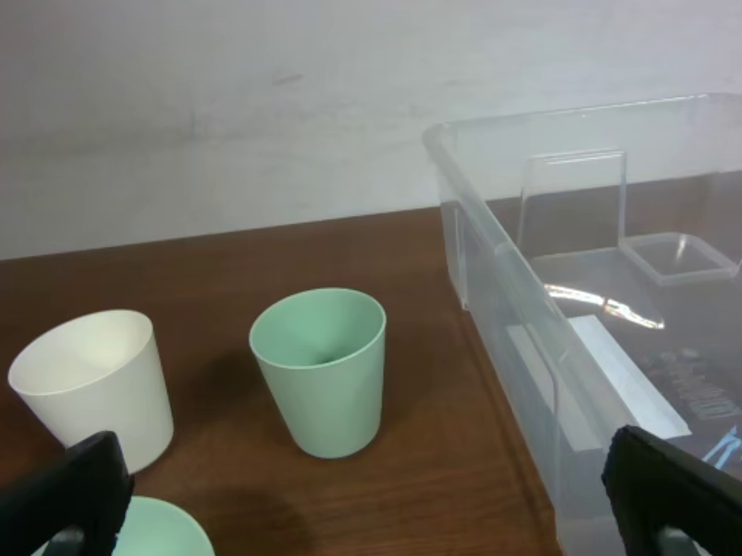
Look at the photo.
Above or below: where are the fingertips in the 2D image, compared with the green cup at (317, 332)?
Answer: below
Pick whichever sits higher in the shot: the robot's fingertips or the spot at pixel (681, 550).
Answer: the robot's fingertips
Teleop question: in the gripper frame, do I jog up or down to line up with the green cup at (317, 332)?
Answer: down
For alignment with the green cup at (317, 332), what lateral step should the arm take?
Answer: 3.6 centimetres to the left
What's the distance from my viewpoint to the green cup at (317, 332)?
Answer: around 33.0 centimetres
